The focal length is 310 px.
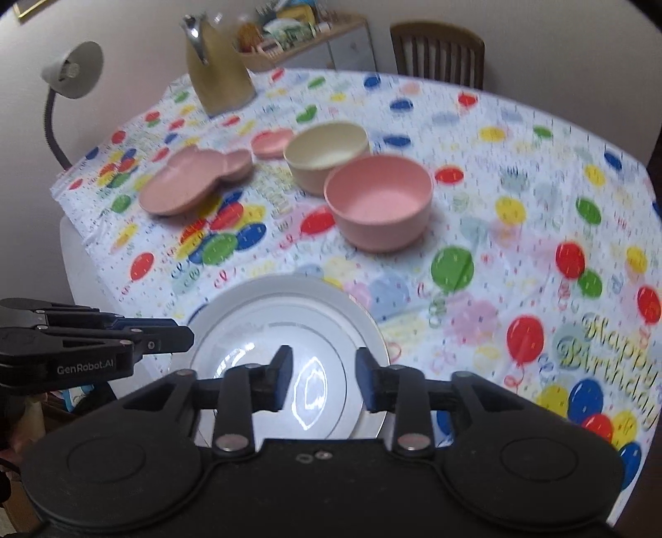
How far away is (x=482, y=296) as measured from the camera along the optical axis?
26.1 centimetres

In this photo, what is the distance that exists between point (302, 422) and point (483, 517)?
220 mm

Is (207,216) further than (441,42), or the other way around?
(441,42)

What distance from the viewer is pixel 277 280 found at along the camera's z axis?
0.29 metres

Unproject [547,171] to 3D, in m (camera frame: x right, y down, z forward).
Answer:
(0.307, -0.152, 0.325)

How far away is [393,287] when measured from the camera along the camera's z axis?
0.29 m

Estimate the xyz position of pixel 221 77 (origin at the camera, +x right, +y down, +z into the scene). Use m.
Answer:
(-0.236, -0.466, 0.562)

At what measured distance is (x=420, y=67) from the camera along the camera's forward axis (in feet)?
3.32

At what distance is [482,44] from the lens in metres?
0.67

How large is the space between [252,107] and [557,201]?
63.0cm

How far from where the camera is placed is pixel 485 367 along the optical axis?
0.23 meters

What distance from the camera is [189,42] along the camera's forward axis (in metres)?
0.48

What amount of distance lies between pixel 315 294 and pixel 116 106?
0.99 m

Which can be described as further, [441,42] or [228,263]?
[441,42]

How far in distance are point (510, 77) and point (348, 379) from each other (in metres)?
1.23

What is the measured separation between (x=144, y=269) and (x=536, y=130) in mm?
656

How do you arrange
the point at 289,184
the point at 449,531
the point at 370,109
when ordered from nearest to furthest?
the point at 449,531, the point at 289,184, the point at 370,109

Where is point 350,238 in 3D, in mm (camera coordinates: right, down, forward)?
(26, -44, 310)

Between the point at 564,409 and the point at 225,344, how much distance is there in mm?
319

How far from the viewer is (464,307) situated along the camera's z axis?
0.854 ft

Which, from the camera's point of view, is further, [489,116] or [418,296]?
[489,116]

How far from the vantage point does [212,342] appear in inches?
11.13

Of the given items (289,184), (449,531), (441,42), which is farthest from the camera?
(441,42)
